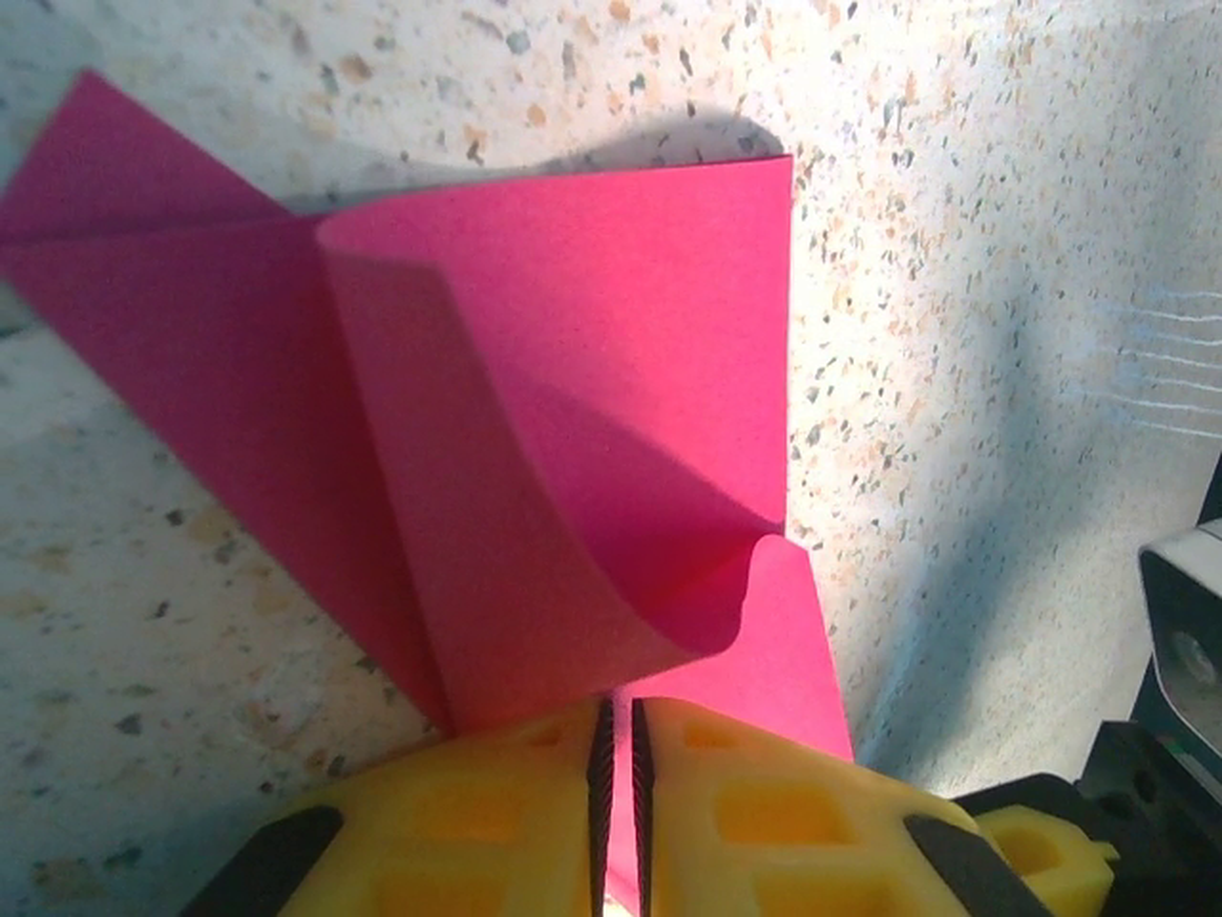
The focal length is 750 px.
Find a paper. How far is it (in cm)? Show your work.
Location: (489, 405)
Endpoints: (399, 683), (458, 188)
Size in the image = √((458 - 399)² + (683 - 188)²) = 499 px
Physical size ≈ 4.6 cm
Distance from the camera = focal length · physical size / size in the image = 750 · 4.6 / 499 = 6.9 cm
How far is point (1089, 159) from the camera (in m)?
0.173
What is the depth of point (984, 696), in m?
0.231
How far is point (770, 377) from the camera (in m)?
0.098
